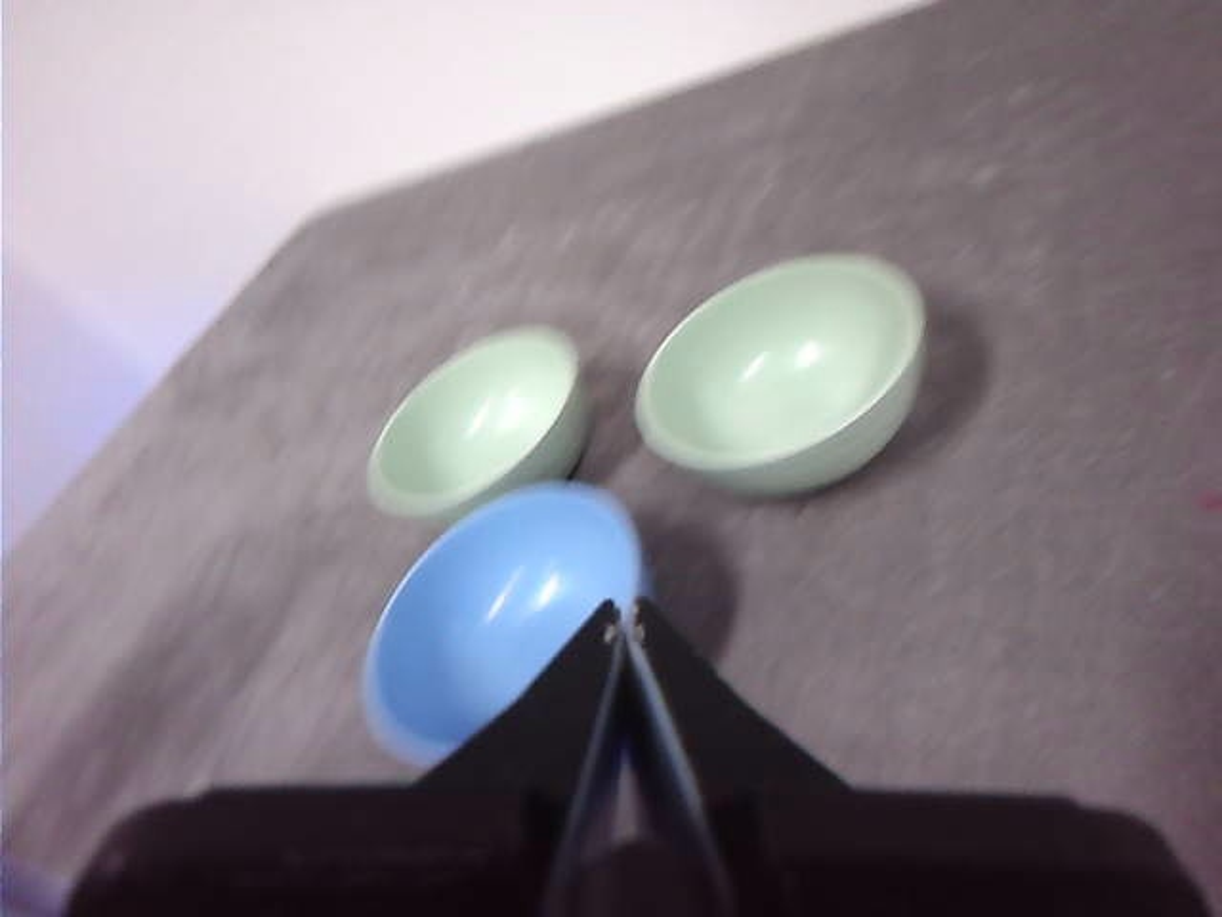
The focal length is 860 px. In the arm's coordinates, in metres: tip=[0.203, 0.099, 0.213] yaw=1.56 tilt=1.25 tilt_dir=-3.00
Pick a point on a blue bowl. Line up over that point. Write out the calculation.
Blue bowl: pixel (501, 616)
Where the gripper would land: below the picture
Offset right in the picture ≈ -0.151 m
Offset up in the picture ≈ 0.186 m
Picture right, in the arm's axes = (cos(yaw), sin(yaw)) = (cos(1.56), sin(1.56)) = (0.011, 1.000)
Picture up, in the arm's axes = (-sin(yaw), cos(yaw)) = (-1.000, 0.011)
Move = offset right × picture right + offset up × picture up = -0.151 × (0.011, 1.000) + 0.186 × (-1.000, 0.011) = (-0.188, -0.149) m
New position = tip + move = (0.203, 0.099) + (-0.188, -0.149) = (0.015, -0.050) m
Distance to move = √((-0.188)² + (-0.149)²) = 0.240 m
Lined up already (within 0.02 m)? 0.240 ≥ 0.02, so no
